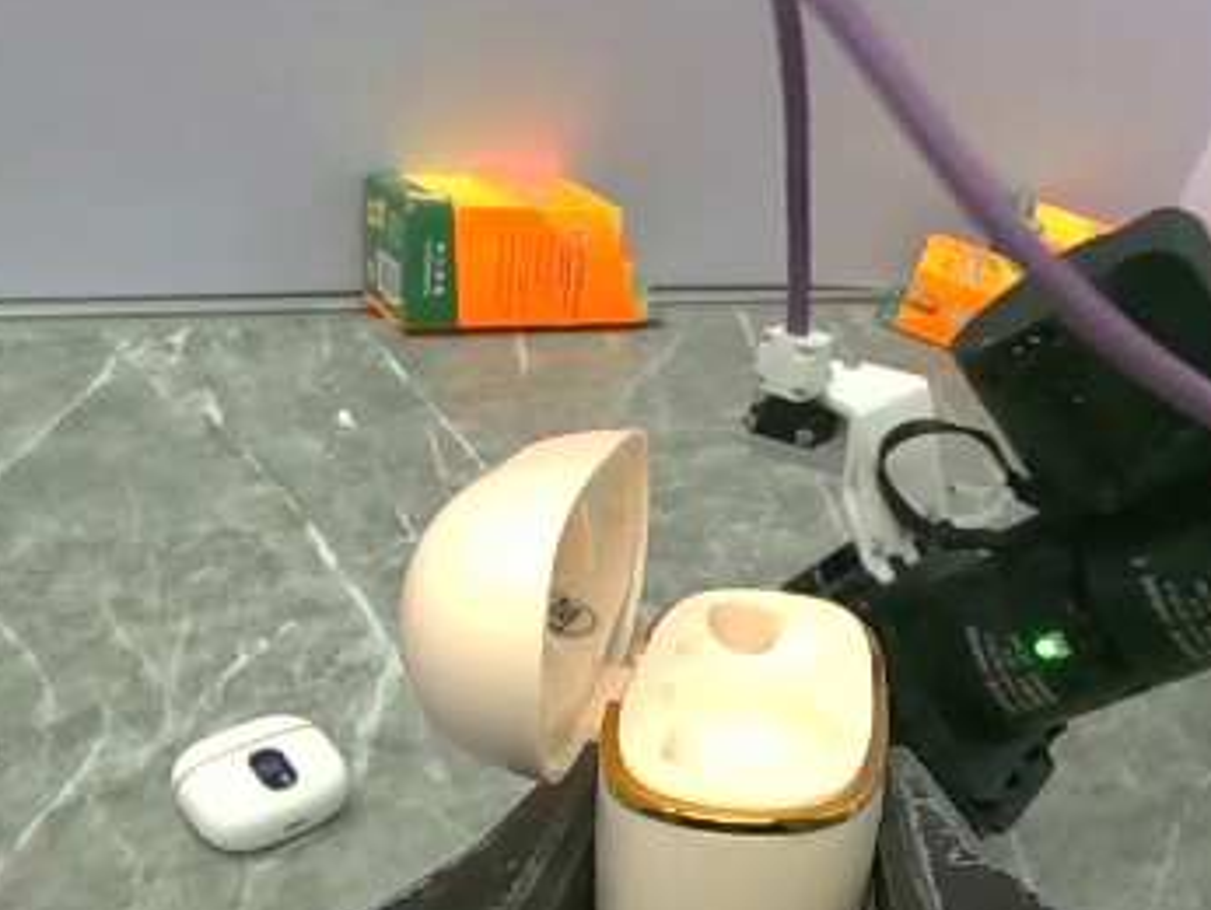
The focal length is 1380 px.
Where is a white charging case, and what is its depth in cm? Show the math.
Pixel: (236, 792)
Edge pixels: (185, 815), (336, 750)
Size in the image = √((336 − 185)² + (815 − 750)²) = 164 px
Physical size ≈ 5.2 cm
Distance from the camera = focal length × physical size / size in the image = 1380 × 5.2 / 164 = 43.8 cm
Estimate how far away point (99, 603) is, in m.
0.53
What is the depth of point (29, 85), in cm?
62.6
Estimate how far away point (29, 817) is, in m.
0.45
